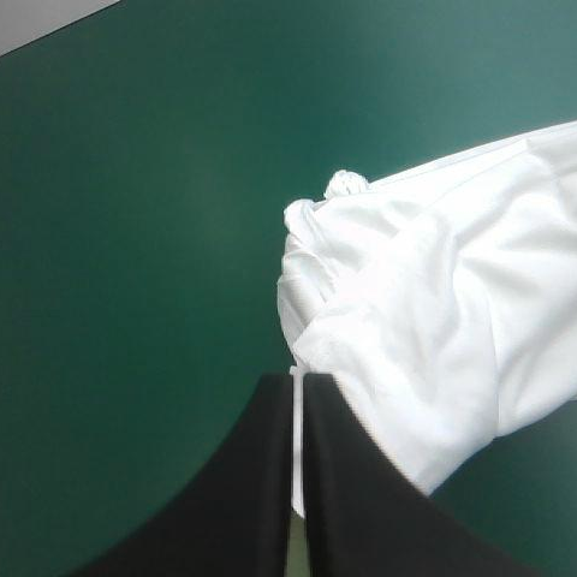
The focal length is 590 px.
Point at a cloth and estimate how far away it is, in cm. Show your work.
Location: (483, 287)
Opposite edges: (467, 150), (530, 422)
Size in the image = √((530 − 467)² + (422 − 150)²) = 279 px
True size ≈ 17.5 cm
Distance from the camera = focal length × true size ÷ size in the image = 590 × 17.5 ÷ 279 = 37.0 cm
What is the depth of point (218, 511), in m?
0.07
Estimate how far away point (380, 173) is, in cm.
41.4
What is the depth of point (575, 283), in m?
0.33
